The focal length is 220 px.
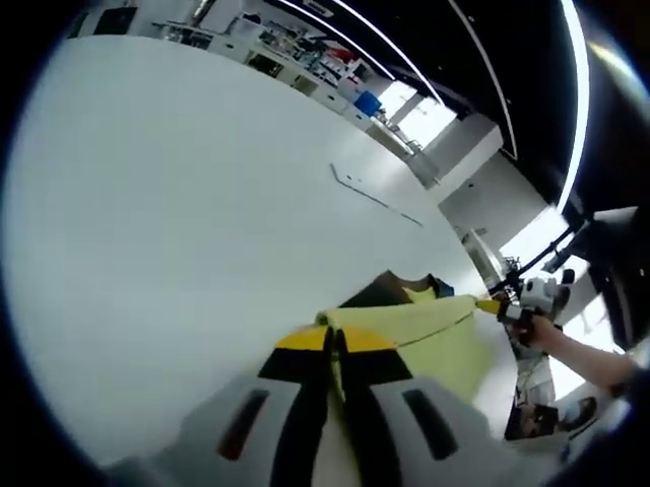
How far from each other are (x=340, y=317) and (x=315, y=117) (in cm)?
56.3

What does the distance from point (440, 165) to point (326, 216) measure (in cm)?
443.0

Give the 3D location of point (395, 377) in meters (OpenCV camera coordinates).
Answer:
(0.024, 0.053, 0.066)

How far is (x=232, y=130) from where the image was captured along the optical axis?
0.785 ft

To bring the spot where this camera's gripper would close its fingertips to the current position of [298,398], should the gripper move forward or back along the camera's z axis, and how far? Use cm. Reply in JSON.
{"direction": "back", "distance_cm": 6.7}

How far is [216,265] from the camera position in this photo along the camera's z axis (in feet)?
0.42

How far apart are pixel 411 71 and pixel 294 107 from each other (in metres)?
6.34

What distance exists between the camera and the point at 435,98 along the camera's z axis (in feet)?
15.45

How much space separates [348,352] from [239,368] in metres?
0.07

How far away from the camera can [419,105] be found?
5.06 metres

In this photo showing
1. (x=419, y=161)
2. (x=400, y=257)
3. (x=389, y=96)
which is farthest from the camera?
(x=389, y=96)

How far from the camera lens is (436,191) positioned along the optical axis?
4008 mm

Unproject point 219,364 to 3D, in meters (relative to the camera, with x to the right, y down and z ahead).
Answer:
(-0.063, 0.070, 0.091)

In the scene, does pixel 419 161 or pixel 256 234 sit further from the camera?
pixel 419 161

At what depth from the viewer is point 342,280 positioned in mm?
199

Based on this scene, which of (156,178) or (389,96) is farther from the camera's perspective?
(389,96)

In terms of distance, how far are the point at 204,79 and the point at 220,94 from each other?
9.0 cm

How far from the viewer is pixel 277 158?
265 mm

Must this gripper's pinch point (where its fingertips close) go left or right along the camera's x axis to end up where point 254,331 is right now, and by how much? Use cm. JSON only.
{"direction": "left", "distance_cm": 4.7}

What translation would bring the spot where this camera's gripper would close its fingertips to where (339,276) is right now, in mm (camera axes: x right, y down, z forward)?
(9, -14, 77)

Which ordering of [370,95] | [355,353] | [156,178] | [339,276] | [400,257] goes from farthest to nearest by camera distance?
1. [370,95]
2. [400,257]
3. [339,276]
4. [156,178]
5. [355,353]

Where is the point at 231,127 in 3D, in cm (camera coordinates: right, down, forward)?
(-14.2, -15.4, 24.4)

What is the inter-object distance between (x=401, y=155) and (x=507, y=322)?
2.94 m

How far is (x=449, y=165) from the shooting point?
3642mm

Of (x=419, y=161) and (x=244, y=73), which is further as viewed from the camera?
(x=419, y=161)

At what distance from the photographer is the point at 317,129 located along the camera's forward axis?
0.47 metres

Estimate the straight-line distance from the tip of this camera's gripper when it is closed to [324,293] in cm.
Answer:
5.1
